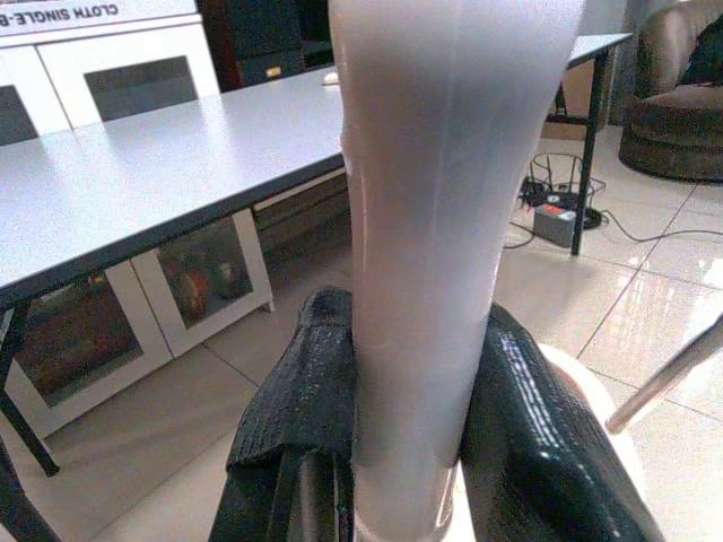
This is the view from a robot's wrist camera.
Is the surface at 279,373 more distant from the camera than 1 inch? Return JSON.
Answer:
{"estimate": true}
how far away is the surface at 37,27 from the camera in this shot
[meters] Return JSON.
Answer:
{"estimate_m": 0.909}
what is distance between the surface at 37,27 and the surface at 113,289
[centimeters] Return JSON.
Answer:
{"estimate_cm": 58.2}
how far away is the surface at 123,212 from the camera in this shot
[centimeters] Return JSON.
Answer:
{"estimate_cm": 48.7}
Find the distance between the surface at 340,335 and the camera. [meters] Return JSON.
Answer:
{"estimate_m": 0.071}
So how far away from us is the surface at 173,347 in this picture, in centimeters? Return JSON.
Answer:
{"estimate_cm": 127.3}
